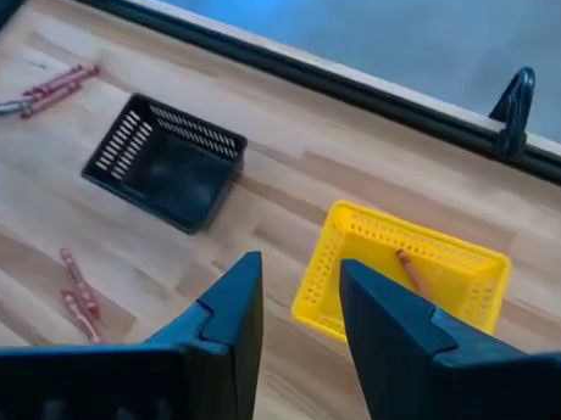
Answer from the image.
| the yellow bin at x=464, y=270 side relative to gripper (left/right) | right |
| the black bin at x=165, y=161 left or right of hand | left |
